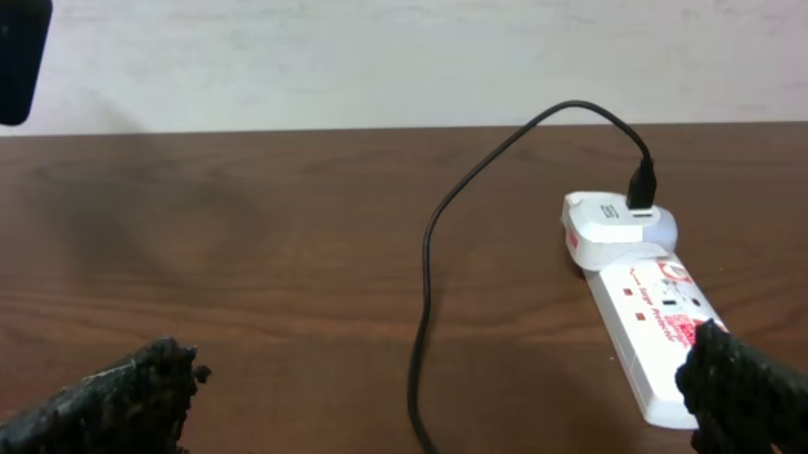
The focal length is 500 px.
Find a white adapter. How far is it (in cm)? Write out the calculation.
Location: (653, 305)
Edges: (606, 322), (694, 283)
Apparent span = sqrt((694 - 606)^2 + (322 - 283)^2) = 96 px
Real span: about 6.3 cm
Distance from the camera = focal length * real span / apparent span = 500 * 6.3 / 96 = 32.8 cm
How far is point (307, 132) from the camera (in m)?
0.620
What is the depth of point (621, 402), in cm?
27.5
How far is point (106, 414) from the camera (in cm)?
7.1
